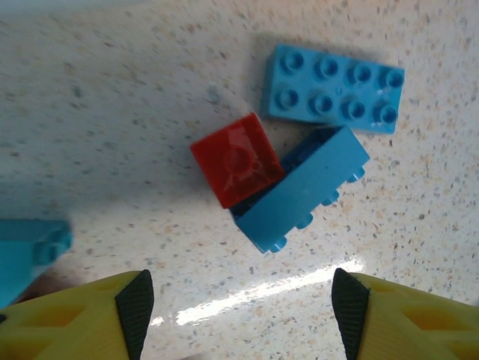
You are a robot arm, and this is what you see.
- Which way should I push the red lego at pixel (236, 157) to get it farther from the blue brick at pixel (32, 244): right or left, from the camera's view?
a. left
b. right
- b
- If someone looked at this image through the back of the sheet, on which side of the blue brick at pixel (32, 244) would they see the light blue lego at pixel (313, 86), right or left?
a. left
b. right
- a
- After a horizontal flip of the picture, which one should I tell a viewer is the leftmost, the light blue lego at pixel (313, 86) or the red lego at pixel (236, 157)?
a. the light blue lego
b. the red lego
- a
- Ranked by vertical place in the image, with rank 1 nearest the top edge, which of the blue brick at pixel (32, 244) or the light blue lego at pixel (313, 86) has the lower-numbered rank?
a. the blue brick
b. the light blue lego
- b
